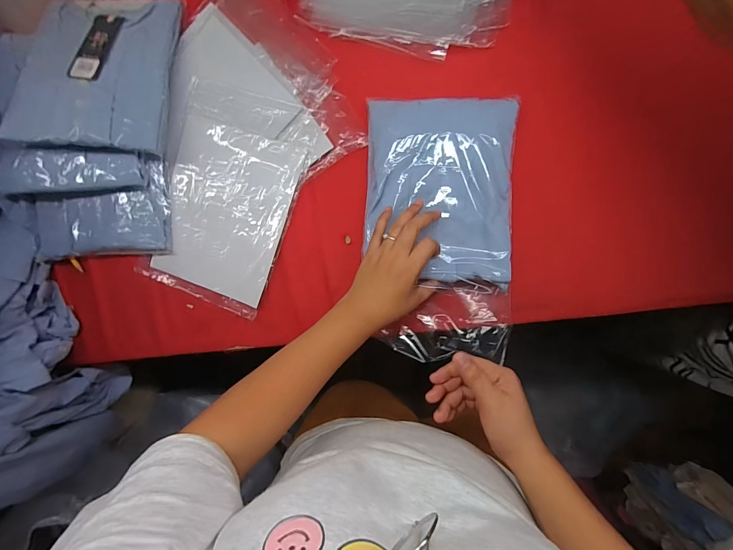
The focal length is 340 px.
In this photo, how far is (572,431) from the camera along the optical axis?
1127 millimetres

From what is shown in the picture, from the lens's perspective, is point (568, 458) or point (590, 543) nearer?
point (590, 543)

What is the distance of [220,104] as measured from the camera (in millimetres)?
533

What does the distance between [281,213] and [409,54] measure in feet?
0.98

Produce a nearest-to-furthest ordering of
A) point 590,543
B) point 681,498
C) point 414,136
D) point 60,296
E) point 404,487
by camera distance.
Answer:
1. point 404,487
2. point 590,543
3. point 414,136
4. point 60,296
5. point 681,498

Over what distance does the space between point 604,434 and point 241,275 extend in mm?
1305

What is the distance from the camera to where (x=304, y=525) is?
8.61 inches

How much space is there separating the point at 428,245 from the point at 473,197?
0.11 meters

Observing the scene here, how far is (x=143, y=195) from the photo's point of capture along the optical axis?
1.764 ft

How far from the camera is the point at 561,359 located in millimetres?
1144

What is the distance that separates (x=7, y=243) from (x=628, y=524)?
1675 mm

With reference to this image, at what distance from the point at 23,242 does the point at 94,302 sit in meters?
0.14

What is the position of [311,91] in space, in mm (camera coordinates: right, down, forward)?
(-82, -276, 512)

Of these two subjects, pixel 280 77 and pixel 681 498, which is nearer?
pixel 280 77

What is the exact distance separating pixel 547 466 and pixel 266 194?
0.50 metres

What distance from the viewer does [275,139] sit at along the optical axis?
51.9cm

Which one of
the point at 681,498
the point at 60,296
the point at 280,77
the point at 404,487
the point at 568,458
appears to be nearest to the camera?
the point at 404,487

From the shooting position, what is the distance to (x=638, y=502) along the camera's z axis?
1.07m

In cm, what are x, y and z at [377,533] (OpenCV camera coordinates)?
(0.7, 17.6, 23.1)

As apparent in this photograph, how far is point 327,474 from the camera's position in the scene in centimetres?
26.3

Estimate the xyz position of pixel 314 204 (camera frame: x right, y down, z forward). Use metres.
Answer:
(-0.080, -0.109, 0.523)

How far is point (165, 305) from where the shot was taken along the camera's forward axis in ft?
1.86

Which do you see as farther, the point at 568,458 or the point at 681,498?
the point at 568,458
